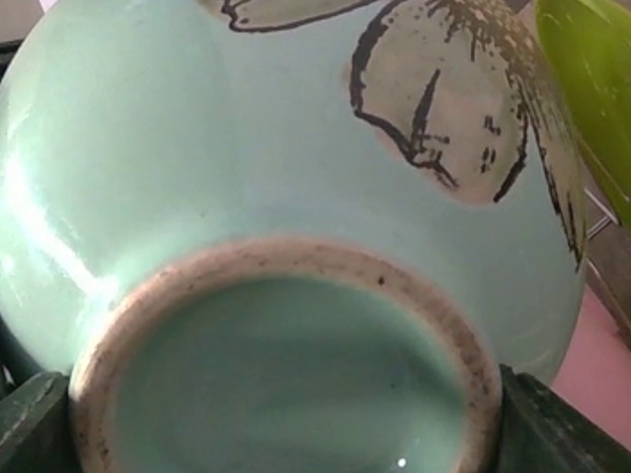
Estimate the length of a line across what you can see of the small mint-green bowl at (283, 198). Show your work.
Actual size: about 9.2 cm
Edges: (4, 333), (576, 157)
Apparent size = sqrt((576 - 4)^2 + (333 - 157)^2) = 598 px
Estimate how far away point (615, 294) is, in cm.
33.7
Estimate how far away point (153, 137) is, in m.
0.090
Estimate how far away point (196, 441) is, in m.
0.091
